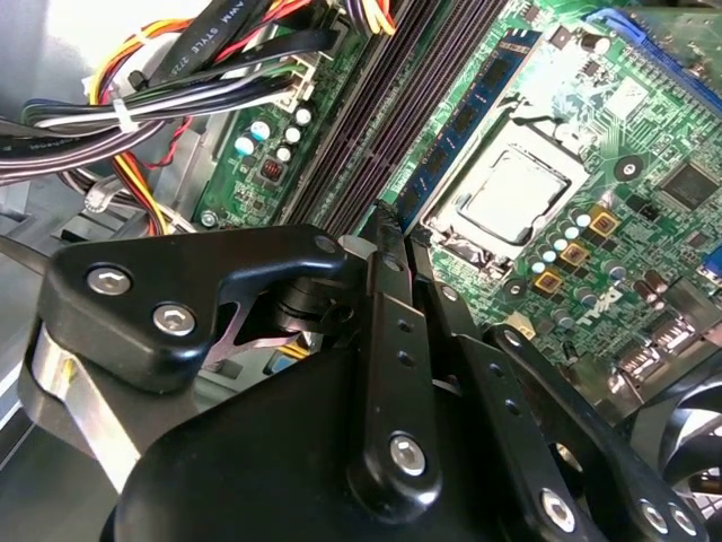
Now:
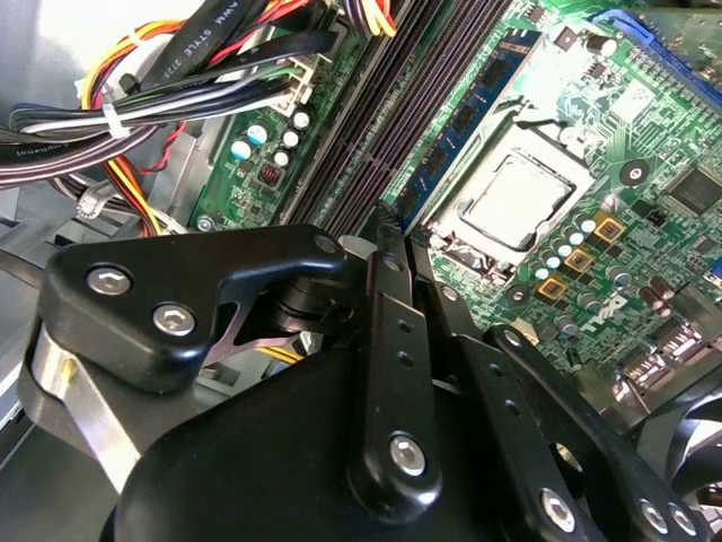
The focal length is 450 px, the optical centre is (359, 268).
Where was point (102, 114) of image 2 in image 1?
[112, 109]
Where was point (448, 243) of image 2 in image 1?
[446, 237]
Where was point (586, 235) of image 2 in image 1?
[581, 229]
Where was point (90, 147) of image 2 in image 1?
[100, 141]
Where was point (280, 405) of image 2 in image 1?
on the gripper
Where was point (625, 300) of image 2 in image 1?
[620, 294]
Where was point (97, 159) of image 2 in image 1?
[106, 153]
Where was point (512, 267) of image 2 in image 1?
[509, 261]
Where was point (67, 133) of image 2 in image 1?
[78, 128]
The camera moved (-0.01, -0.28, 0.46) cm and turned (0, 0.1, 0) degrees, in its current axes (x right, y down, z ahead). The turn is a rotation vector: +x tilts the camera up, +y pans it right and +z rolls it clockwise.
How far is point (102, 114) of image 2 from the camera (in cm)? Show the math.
In image 1: (112, 109)
Lens distortion: small
Corrected for the turn = (112, 109) rotated by (0, -0.1, 0) degrees = (111, 109)
Shift in x = 111 − 102 = 9 px, too small to triangulate
Depth ≈ 11.3 cm
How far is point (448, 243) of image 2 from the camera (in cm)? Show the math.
In image 1: (446, 237)
Lens distortion: small
Corrected for the turn = (446, 237) rotated by (0, -0.1, 0) degrees = (445, 237)
Shift in y = 237 − 243 = -6 px, too small to triangulate
Depth ≈ 20.5 cm
